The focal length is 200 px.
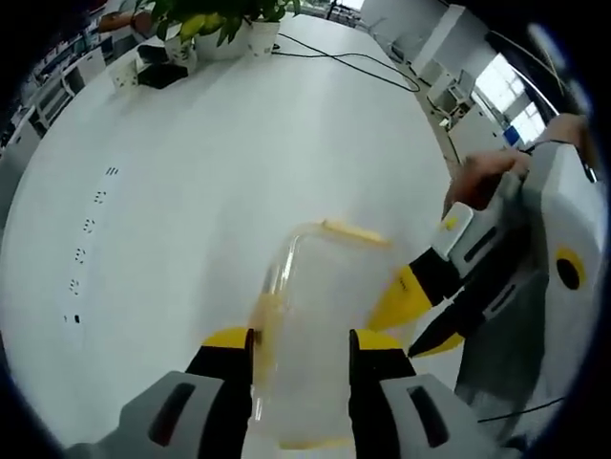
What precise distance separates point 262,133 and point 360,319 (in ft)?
0.89

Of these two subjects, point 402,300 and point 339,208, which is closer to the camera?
point 402,300

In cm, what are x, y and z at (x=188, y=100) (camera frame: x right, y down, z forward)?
(-19.8, -23.5, 25.1)

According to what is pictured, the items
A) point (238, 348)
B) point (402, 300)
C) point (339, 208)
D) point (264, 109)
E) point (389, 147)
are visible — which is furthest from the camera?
point (389, 147)

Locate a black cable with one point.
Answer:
[354, 63]

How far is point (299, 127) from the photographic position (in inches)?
10.78

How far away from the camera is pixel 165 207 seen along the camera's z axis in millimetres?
192

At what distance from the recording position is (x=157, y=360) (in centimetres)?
13.8

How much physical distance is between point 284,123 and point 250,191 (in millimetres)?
132

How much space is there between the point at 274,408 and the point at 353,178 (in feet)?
0.98

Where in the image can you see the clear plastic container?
(324, 277)

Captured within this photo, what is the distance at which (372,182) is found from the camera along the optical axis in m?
0.27

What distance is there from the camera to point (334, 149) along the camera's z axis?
0.27 meters

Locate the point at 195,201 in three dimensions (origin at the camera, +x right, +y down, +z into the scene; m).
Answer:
(-0.120, -0.039, 0.203)

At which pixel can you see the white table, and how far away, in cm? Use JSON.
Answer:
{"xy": [192, 192], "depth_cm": 20.5}

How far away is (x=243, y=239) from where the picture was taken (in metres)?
0.20

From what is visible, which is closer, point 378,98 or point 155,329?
point 155,329

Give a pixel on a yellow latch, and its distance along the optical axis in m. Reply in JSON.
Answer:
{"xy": [356, 231], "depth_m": 0.237}

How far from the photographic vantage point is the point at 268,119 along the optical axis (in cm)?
26.7

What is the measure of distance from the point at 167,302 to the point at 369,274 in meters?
0.22

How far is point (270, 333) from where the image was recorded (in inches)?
7.05
